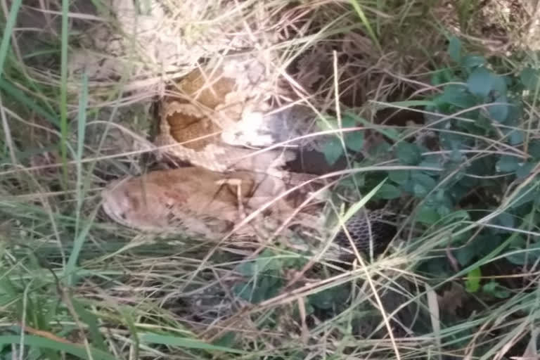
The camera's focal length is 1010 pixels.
Query: please estimate depth for the green leaf at (456, 97)
1) 0.682 m
2) 0.408 m
Result: 1) 0.682 m
Query: How far from the blade of grass at (81, 150) is the green leaf at (456, 97)?
1) 0.371 m
2) 0.187 m
3) 0.523 m
4) 0.263 m
Result: 4) 0.263 m
Query: Does the camera see point (496, 292) from a shorter distance than point (282, 119)?
1) Yes
2) No
Result: 1) Yes
